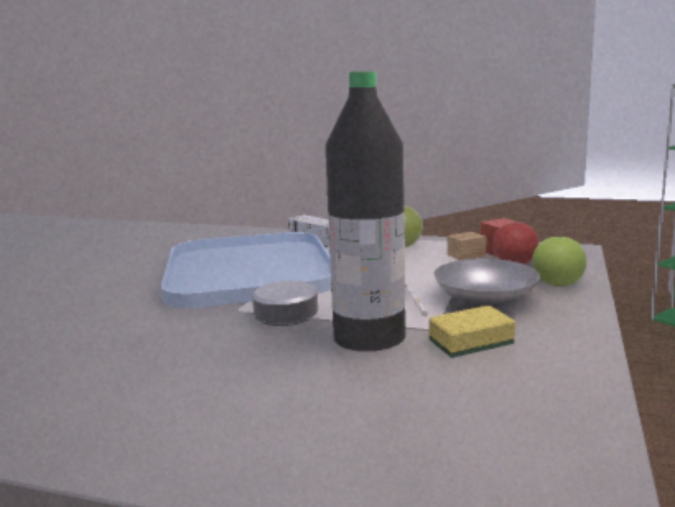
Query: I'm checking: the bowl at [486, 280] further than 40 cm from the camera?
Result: Yes
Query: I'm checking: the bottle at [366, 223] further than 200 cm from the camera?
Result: No
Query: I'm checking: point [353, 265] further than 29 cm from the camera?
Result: Yes
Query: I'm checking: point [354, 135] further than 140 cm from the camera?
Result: No
